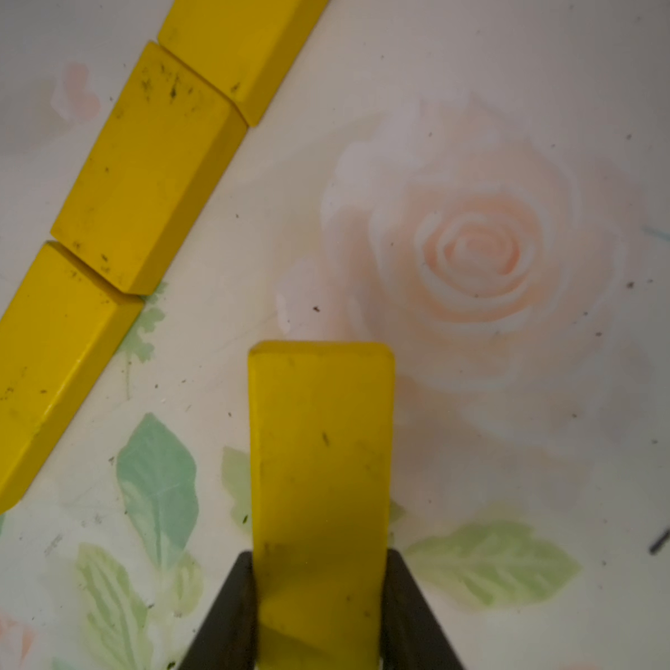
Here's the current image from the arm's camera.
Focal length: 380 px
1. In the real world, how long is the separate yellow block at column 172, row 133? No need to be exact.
6 cm
